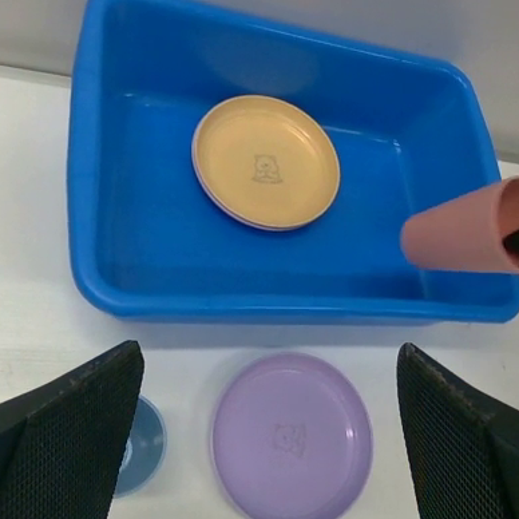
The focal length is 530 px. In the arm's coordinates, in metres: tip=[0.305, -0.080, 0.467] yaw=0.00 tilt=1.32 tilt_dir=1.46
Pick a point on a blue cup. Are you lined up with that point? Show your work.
Blue cup: pixel (146, 443)
Where the gripper would land if lowered straight down: (116, 470)
Gap right in the picture ≈ 0.016 m
Gap up in the picture ≈ 0.017 m
Picture right, in the arm's axes = (cos(yaw), sin(yaw)) = (cos(0.00), sin(0.00)) = (1.000, 0.000)
Picture up, in the arm's axes = (-sin(yaw), cos(yaw)) = (0.000, 1.000)
Move = gap right × picture right + gap up × picture up = 0.016 × (1.000, 0.000) + 0.017 × (0.000, 1.000) = (0.016, 0.017) m
Target = tip + move = (0.305, -0.080) + (0.016, 0.017) = (0.321, -0.063) m
Distance to move = √(0.016² + 0.017²) = 0.023 m
Lined up (within 0.02 m)? 0.023 ≥ 0.02, so no
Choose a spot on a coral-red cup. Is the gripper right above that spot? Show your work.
Coral-red cup: pixel (458, 236)
Where the gripper would land if lowered straight down: (116, 470)
Gap right in the picture ≈ 0.277 m
Gap up in the picture ≈ 0.213 m
Picture right, in the arm's axes = (cos(yaw), sin(yaw)) = (cos(0.00), sin(0.00)) = (1.000, 0.000)
Picture up, in the arm's axes = (-sin(yaw), cos(yaw)) = (0.000, 1.000)
Move = gap right × picture right + gap up × picture up = 0.277 × (1.000, 0.000) + 0.213 × (0.000, 1.000) = (0.277, 0.213) m
Target = tip + move = (0.305, -0.080) + (0.277, 0.213) = (0.582, 0.133) m
Distance to move = √(0.277² + 0.213²) = 0.349 m
Lined up (within 0.02 m)? 0.349 ≥ 0.02, so no
